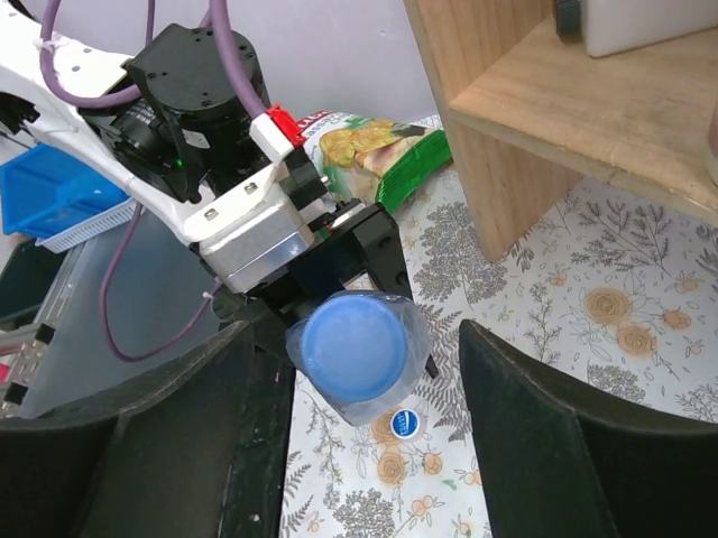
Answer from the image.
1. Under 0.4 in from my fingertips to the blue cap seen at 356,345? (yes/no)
no
